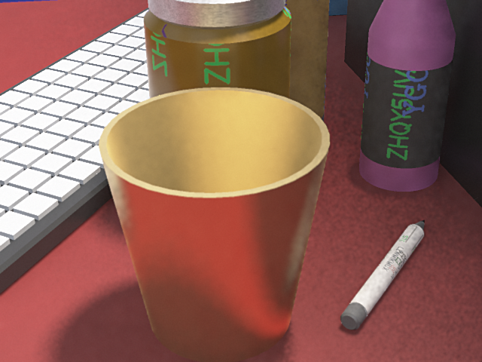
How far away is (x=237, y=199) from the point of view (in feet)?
0.949

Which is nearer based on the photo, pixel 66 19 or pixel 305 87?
pixel 305 87

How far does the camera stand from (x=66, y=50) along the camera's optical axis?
0.644 m

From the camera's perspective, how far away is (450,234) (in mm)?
424

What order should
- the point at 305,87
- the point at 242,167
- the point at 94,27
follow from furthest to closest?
the point at 94,27, the point at 305,87, the point at 242,167

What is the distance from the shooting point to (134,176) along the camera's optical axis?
1.157 feet

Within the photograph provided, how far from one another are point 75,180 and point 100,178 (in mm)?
13

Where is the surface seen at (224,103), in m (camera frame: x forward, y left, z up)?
(0.365, 0.007, 0.034)

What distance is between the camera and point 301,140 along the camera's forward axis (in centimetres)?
34.8

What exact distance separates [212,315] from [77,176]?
152 mm

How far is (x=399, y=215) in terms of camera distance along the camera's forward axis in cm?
44.0

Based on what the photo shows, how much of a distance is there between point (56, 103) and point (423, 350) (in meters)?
0.287

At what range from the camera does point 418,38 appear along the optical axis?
1.362 ft

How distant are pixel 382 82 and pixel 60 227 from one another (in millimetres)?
183

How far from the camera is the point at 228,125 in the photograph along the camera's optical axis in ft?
1.209

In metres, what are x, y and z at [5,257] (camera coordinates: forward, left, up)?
(0.389, 0.111, -0.036)

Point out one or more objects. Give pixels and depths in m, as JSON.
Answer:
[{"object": "cup", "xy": [220, 241], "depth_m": 0.301}]

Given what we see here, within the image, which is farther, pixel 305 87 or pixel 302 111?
pixel 305 87
